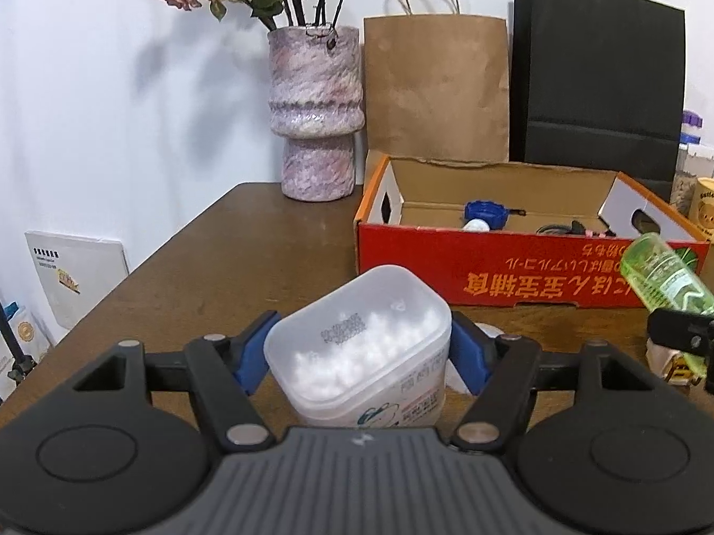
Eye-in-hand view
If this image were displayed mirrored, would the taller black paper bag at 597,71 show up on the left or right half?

left

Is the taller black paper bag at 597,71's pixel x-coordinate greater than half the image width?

yes

